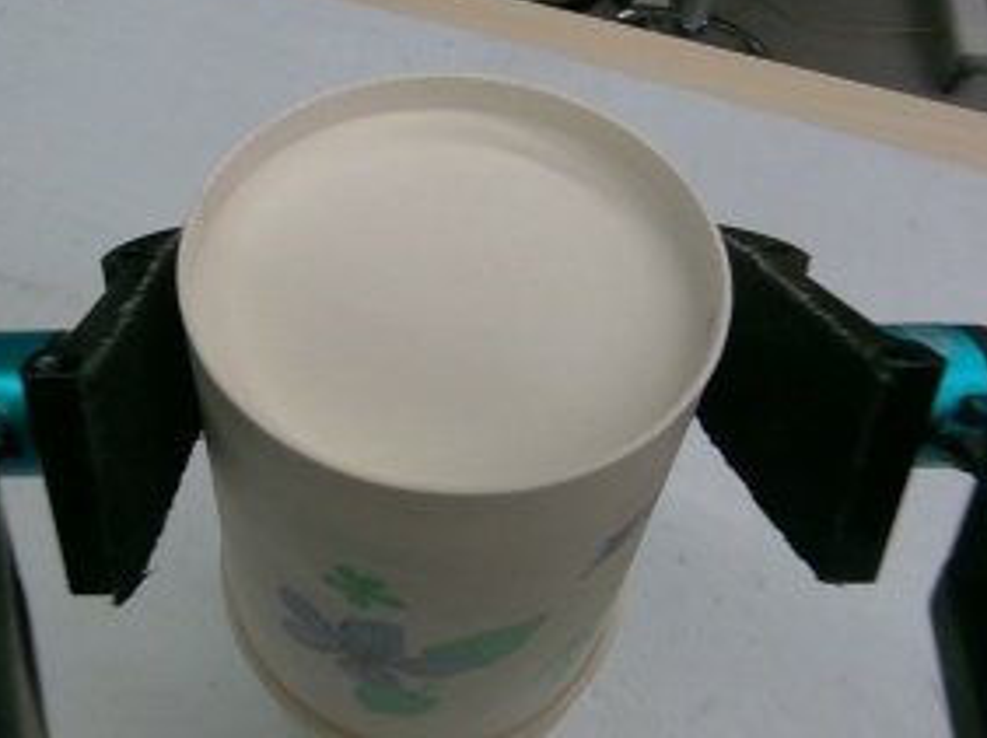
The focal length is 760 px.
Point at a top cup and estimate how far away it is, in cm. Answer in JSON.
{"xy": [449, 302], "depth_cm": 8.9}
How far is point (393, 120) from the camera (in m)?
0.105
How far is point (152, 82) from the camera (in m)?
0.395
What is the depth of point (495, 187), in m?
0.099
